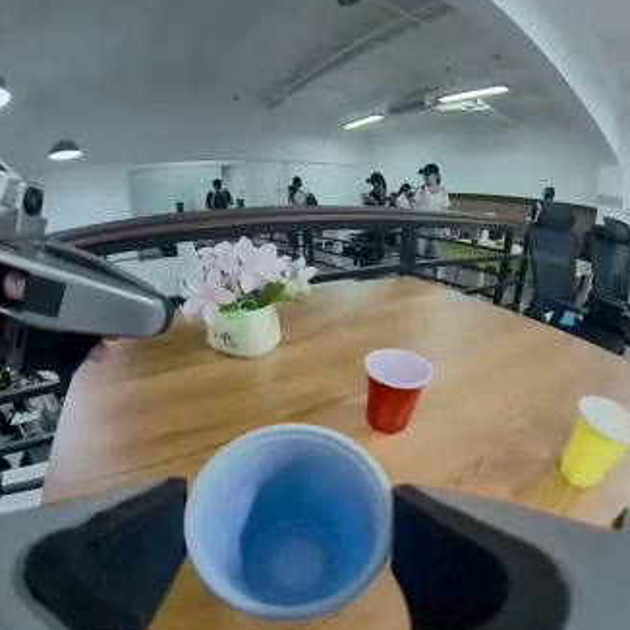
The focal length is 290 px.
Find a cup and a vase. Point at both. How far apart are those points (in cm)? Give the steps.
Cup: at (399, 373), depth ≈ 32.6 cm
Vase: at (248, 333), depth ≈ 46.0 cm
Offset in the image plane ≈ 19.7 cm
Depth offset = 46.0 - 32.6 = 13.4 cm
Total distance = √(offset in the image plane² + depth offset²) = √(19.7² + 13.4²) = 23.8 cm
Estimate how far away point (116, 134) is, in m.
4.039
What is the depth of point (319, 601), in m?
0.068
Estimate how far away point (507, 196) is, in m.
4.166
